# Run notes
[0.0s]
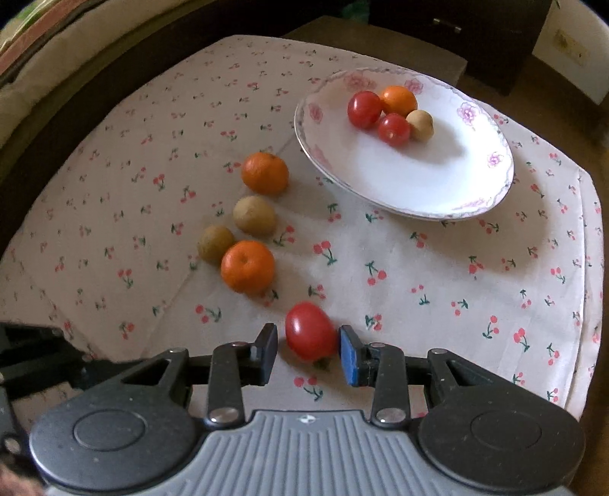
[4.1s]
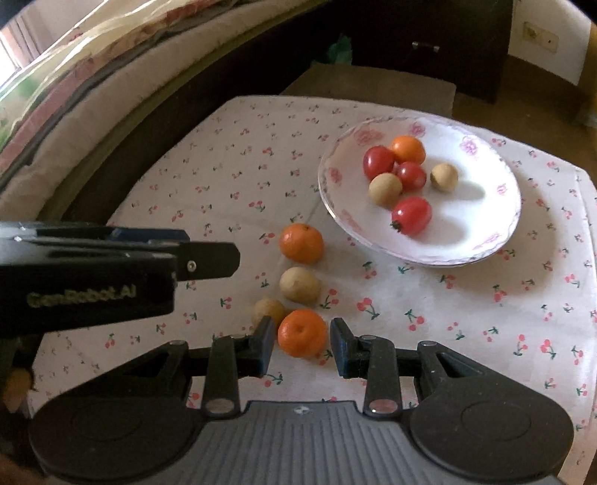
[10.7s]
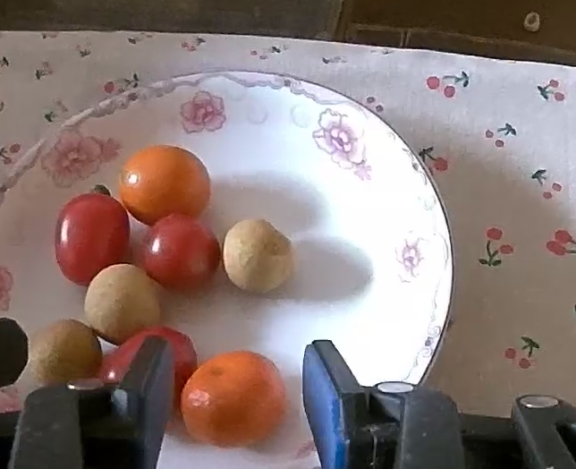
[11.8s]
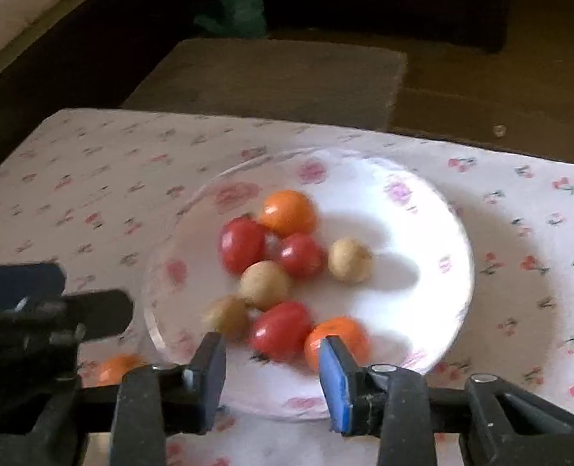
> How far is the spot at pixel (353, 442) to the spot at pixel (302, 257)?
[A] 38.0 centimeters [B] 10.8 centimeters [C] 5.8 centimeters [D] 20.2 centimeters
B
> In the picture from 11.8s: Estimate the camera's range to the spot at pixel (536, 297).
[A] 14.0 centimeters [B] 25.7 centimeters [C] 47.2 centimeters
B
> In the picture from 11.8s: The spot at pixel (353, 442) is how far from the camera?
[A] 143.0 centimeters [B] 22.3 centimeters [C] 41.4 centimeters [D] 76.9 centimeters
B
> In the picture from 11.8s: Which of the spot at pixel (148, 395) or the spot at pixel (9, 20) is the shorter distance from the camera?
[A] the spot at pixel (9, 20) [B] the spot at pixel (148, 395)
B
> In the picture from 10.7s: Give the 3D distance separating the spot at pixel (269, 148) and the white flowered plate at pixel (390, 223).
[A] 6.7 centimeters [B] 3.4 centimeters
A
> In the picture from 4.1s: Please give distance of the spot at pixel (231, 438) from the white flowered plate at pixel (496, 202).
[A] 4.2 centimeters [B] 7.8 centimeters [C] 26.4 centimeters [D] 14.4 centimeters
C
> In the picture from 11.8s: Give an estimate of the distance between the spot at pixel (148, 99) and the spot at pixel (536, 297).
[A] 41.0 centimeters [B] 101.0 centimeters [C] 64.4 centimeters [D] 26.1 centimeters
A
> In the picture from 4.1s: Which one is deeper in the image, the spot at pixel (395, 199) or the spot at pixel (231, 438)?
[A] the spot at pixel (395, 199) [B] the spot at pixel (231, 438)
A
